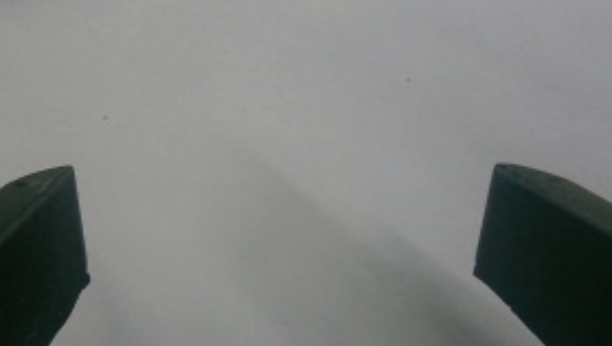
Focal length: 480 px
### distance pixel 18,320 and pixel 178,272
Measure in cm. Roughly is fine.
8 cm

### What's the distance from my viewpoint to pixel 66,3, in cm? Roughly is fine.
22 cm

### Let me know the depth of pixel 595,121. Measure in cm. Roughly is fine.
14 cm

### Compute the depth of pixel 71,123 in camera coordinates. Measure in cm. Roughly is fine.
18 cm

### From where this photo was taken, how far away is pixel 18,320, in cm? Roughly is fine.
6 cm

